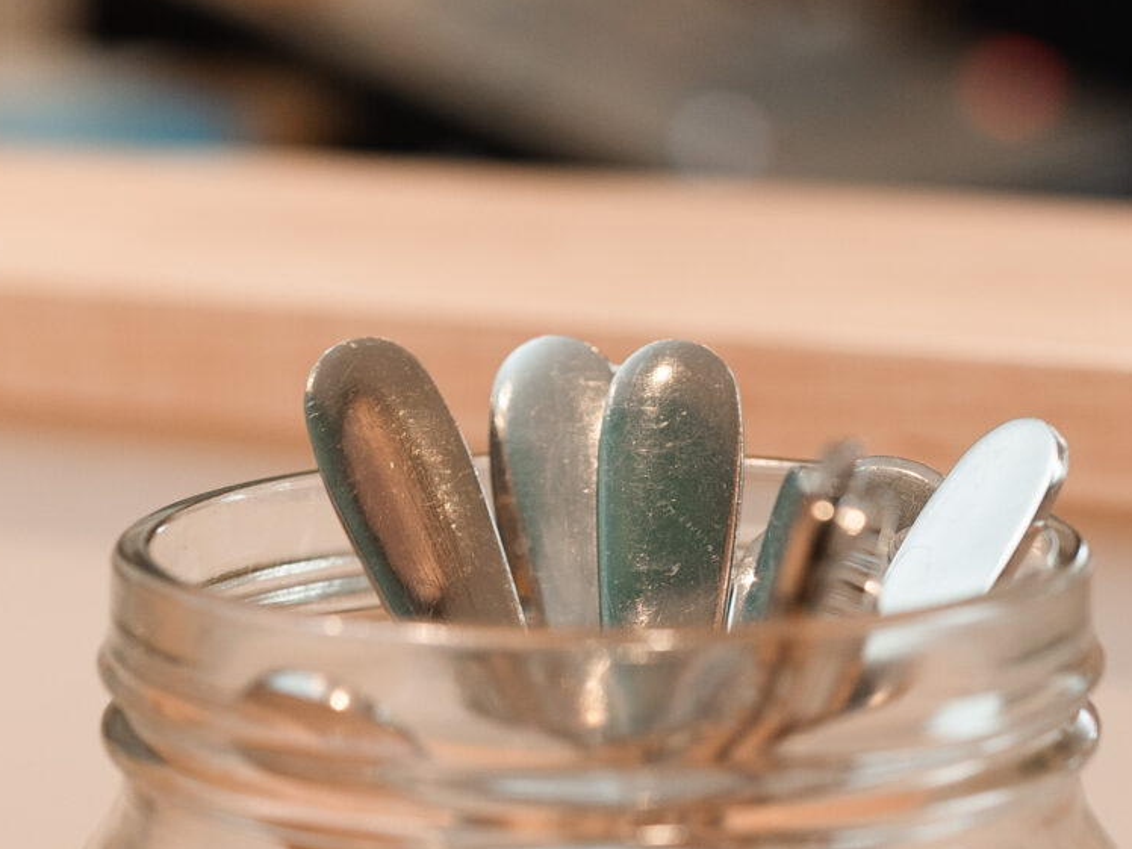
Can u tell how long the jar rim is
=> About 8.2 cm.
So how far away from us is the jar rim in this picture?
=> About 38.9 cm.
